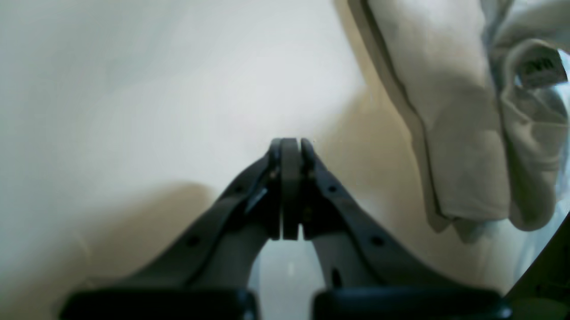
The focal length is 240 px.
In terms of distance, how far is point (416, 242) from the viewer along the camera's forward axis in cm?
19.2

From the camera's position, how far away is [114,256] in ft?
0.45

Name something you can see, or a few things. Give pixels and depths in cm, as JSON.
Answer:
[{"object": "T-shirt", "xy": [458, 133], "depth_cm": 18.7}]

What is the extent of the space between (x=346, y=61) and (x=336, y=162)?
0.08 m

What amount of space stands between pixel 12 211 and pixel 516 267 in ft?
1.24

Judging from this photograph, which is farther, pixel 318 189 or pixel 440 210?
pixel 440 210

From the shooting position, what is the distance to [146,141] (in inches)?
5.67

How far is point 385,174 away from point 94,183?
0.19 meters

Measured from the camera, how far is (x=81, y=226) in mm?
133

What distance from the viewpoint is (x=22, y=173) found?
12.7 centimetres

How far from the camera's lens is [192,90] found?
15.3cm

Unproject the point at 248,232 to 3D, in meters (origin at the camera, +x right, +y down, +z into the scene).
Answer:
(-0.015, 0.025, 0.086)

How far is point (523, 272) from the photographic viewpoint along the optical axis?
223 mm

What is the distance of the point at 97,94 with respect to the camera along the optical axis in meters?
0.14

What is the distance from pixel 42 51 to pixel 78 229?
10.1 centimetres

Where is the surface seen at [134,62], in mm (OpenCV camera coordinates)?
(-93, -60, 145)

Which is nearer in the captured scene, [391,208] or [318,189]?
[318,189]

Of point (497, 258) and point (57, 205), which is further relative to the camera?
point (497, 258)
